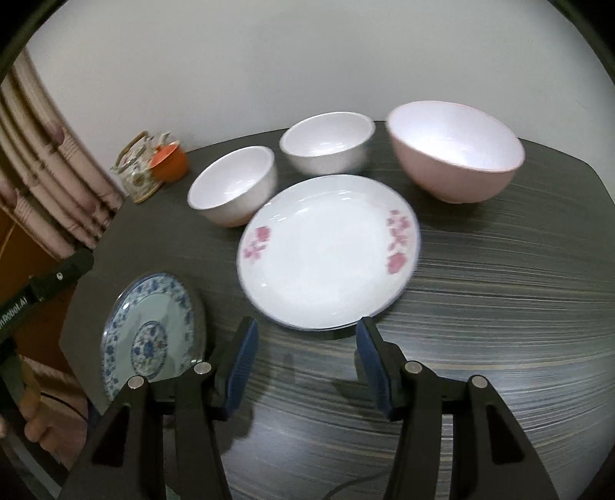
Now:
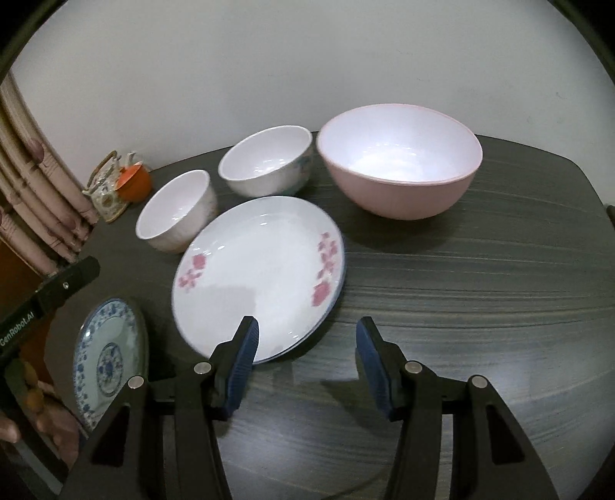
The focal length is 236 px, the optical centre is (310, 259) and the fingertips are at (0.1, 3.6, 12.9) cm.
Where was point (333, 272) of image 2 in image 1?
[406, 244]
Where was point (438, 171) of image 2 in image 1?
[490, 162]
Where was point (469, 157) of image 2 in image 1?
[514, 153]
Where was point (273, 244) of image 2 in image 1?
[341, 219]
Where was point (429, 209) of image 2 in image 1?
[481, 194]
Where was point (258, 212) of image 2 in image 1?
[325, 188]
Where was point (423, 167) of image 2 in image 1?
[478, 157]
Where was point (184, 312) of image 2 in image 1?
[252, 282]
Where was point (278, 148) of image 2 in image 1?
[336, 132]
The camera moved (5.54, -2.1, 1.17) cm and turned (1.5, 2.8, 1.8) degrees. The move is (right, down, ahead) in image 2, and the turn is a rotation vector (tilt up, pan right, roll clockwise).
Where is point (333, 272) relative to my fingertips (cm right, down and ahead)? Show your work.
Same point in image 1: (406, 244)
Lens distortion: too large to triangulate
Depth by eye ≈ 18.5 cm
Right of the camera = (x - centre x) · depth / focal length = (333 - 310) · 18.5 / 236 = 1.8 cm
Down from the camera = (y - centre y) · depth / focal length = (272 - 259) · 18.5 / 236 = 1.0 cm
Offset = (right, down, depth) - fingertips = (1.8, 1.0, 18.5) - (0.1, 3.6, 12.9) = (1.7, -2.6, 5.6) cm
Between the fingers? no
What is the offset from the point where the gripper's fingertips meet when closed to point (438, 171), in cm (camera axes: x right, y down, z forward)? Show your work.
Same point in image 1: (490, 162)
Lens distortion: too large to triangulate
Depth by eye ≈ 20.5 cm
Right of the camera ≈ 13.2 cm
Down from the camera ≈ -9.0 cm
Offset = (right, down, depth) - fingertips = (13.2, -9.0, 20.5) - (0.1, 3.6, 12.9) = (13.1, -12.6, 7.6) cm
Between the fingers? no
